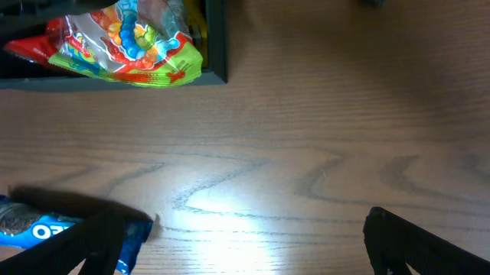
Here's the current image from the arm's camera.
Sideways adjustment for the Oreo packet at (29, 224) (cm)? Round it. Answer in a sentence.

Measured sideways from the fingers, the position of the Oreo packet at (29, 224) is 22 cm left.

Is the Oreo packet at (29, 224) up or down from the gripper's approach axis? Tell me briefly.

The gripper should go down.

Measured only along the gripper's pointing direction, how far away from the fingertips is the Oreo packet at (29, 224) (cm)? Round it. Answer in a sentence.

Projected onto the approach axis, the distance from the fingertips to the Oreo packet at (29, 224) comes to 12 cm.

